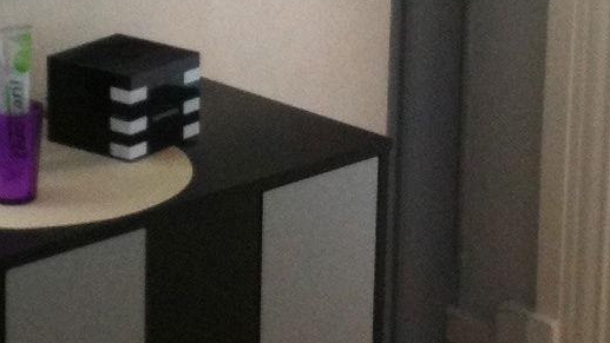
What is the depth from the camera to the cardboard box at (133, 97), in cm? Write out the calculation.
Edges: (47, 95), (201, 95)
Physical size parallel to the image plane ≈ 18.0 cm
Apparent size = 201 - 47 = 154 px
Focal length ≈ 2440 px
Distance = focal length × physical size / apparent size = 2440 × 18.0 / 154 = 285.2 cm
